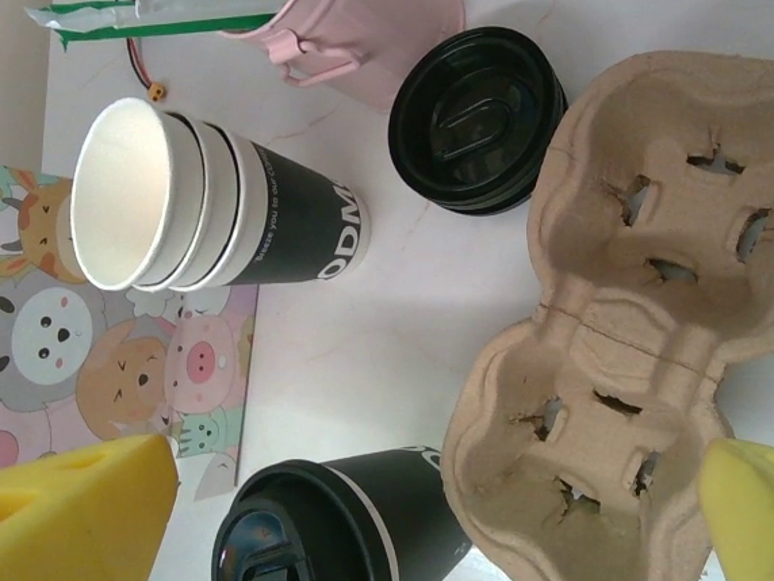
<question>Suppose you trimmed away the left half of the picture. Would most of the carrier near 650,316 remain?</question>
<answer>yes</answer>
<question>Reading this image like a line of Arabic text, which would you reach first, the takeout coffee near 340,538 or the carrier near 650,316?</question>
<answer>the carrier</answer>
